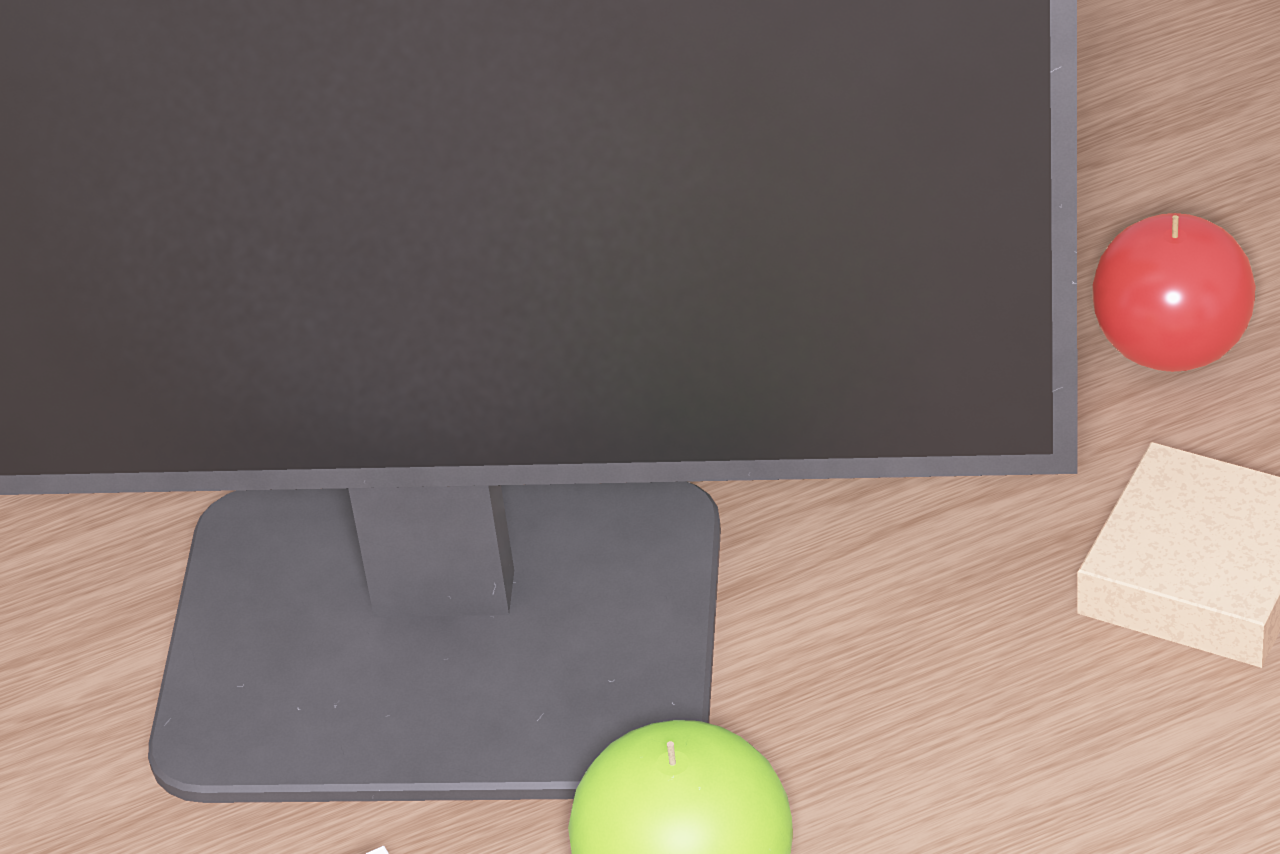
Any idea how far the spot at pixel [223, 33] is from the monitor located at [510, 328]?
The straight-line distance between the spot at pixel [223, 33] and the monitor located at [510, 328] is 0.16 meters.

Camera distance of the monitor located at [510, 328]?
The monitor located at [510, 328] is at a depth of 1.29 meters.

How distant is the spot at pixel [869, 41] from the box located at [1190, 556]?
The real-world distance between the box located at [1190, 556] and the spot at pixel [869, 41] is approximately 0.30 meters.

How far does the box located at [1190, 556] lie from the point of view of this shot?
Relative to the camera, the box located at [1190, 556] sits at a depth of 1.38 meters.

